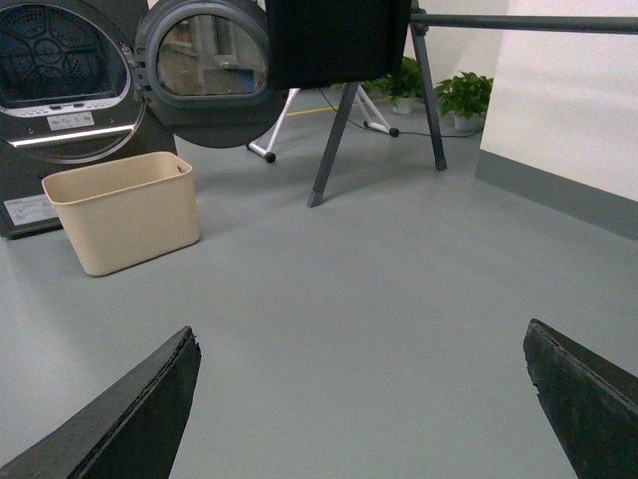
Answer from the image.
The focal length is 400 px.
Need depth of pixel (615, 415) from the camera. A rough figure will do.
7 centimeters.
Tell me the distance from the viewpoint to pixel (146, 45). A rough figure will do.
110 centimeters.
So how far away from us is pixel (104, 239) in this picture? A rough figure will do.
103 centimeters.
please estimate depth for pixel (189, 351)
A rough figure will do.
9 centimeters.
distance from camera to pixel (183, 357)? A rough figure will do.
9 centimeters.
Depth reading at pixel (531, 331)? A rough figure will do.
10 centimeters.
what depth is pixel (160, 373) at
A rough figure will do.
8 centimeters.
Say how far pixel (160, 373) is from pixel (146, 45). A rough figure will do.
125 centimeters.
